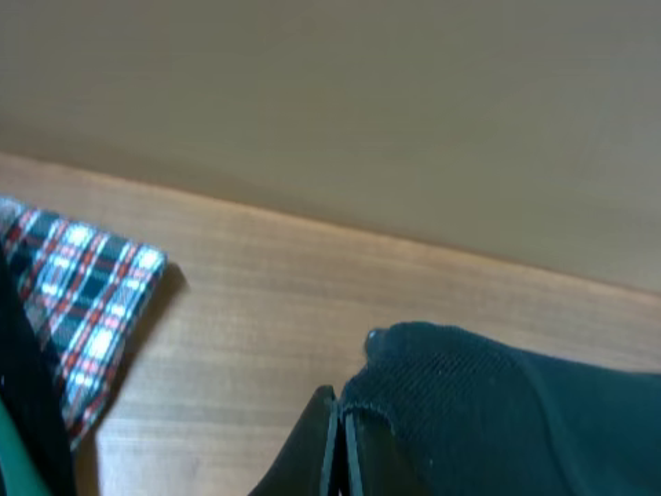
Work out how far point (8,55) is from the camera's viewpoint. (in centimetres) 39.4 cm from the camera.
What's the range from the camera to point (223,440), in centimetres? Roughly 40.9 cm.
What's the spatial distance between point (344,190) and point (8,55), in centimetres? 33.0 cm or so.
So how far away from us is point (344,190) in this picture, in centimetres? Somewhere near 49.9 cm.
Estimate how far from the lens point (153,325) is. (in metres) Point (153,325) sits about 0.449 m away.
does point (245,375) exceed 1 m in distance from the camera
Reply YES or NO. NO
